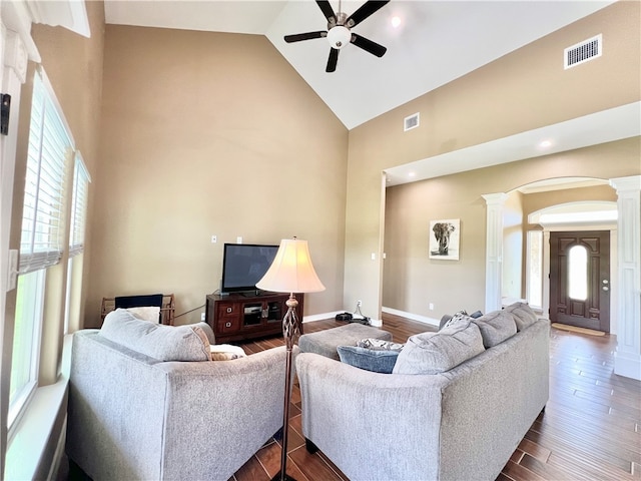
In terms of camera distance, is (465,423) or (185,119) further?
(185,119)

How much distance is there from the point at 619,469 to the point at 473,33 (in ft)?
13.6

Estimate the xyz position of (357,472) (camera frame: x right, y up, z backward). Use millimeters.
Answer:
(192, -1219, -1407)

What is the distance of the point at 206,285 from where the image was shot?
3789 mm

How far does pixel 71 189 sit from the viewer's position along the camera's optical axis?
176cm

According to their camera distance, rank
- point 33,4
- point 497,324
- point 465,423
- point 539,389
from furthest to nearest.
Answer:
1. point 539,389
2. point 497,324
3. point 465,423
4. point 33,4

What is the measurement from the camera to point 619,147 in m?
3.18

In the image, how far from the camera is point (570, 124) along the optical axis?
2873 mm

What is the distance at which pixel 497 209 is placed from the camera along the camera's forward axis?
423 cm

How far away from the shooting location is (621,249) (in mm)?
3064

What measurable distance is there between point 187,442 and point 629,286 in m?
4.44

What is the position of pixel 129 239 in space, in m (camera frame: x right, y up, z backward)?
(-2.37, 0.01, -3.33)

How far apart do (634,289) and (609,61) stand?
94.0 inches

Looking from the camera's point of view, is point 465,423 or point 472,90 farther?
point 472,90

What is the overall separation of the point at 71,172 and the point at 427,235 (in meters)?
5.04

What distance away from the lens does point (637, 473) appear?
5.49 feet

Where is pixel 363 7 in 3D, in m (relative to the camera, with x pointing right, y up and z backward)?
(0.41, 2.22, -2.55)

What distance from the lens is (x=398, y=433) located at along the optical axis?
1.21 m

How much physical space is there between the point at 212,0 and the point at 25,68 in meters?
3.34

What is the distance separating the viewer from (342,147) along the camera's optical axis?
17.6 feet

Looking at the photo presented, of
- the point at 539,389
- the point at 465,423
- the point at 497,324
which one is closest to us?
the point at 465,423

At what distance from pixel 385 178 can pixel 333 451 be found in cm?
417

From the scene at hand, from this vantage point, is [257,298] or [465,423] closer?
[465,423]
